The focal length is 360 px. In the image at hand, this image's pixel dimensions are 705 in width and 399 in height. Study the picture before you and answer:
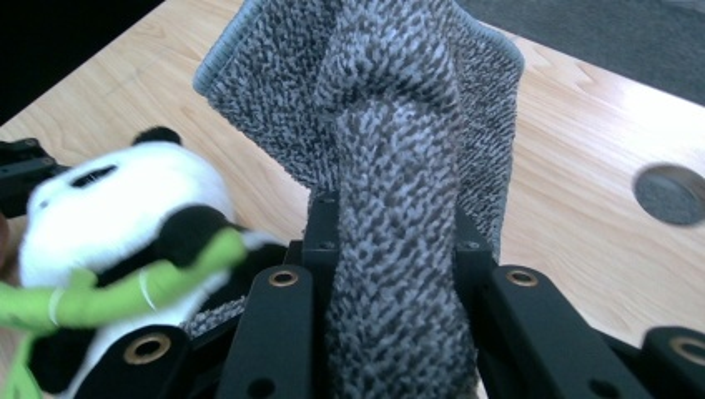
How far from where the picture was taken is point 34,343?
15.7 centimetres

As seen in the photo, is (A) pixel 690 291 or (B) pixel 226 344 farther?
(A) pixel 690 291

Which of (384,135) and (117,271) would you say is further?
(117,271)

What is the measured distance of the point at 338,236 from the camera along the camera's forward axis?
82 millimetres

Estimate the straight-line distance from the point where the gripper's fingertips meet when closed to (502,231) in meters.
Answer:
0.180

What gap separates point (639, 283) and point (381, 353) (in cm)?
24.7

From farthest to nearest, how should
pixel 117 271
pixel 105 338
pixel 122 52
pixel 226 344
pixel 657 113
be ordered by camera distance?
pixel 122 52, pixel 657 113, pixel 117 271, pixel 105 338, pixel 226 344

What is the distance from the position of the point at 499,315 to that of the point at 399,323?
1.8 cm

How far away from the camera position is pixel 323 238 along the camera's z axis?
0.274 ft

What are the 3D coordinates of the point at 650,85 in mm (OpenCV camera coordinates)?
(875, -335, 1043)

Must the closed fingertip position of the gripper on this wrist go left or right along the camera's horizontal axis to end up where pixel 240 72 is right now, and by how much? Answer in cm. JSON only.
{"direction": "left", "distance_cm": 3.8}

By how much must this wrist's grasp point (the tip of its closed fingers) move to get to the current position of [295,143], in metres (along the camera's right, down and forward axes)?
(-0.026, -0.025, -0.005)

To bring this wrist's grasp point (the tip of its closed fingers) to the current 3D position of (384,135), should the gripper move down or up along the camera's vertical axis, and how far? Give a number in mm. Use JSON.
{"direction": "up", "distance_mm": 22}

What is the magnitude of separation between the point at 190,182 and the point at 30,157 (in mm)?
160

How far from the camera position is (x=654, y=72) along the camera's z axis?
105.9 cm

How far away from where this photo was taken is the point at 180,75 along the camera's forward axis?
38.2 cm

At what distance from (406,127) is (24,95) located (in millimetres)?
599

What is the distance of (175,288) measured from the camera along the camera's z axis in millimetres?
157

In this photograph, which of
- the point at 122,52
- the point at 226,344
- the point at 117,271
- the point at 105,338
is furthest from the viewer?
the point at 122,52

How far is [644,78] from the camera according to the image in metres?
1.055

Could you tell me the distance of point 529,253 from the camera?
0.250 metres

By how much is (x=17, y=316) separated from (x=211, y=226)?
0.281 feet

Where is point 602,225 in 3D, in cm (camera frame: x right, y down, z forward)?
(17.7, 1.7, 25.1)

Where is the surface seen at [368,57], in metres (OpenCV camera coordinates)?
(0.004, -0.030, 0.077)

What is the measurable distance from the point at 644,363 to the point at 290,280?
6.3 centimetres

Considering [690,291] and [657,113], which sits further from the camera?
[657,113]

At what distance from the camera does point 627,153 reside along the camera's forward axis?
271 mm
